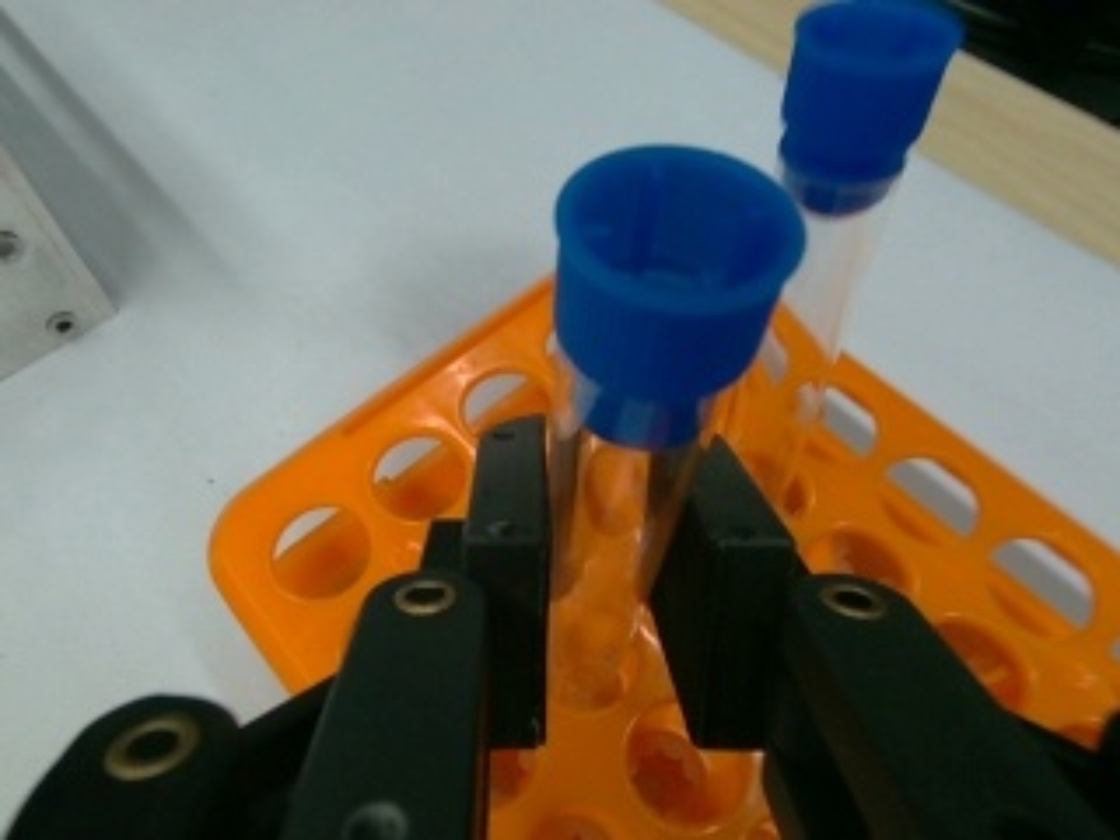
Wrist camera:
- With respect to the orange rack seen at x=1083, y=642, where is the blue cap seen at x=673, y=218 in depth from the camera: closer or farther? Answer in JSON.
- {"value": "closer"}
- Down or up: in the picture, where is the orange rack seen at x=1083, y=642 compared with the blue cap seen at x=673, y=218? Answer in JSON.
- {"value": "down"}
- Pick the blue cap seen at x=673, y=218 as your reference: is the orange rack seen at x=1083, y=642 to the left or to the right in the frame? Answer in JSON.
- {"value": "right"}
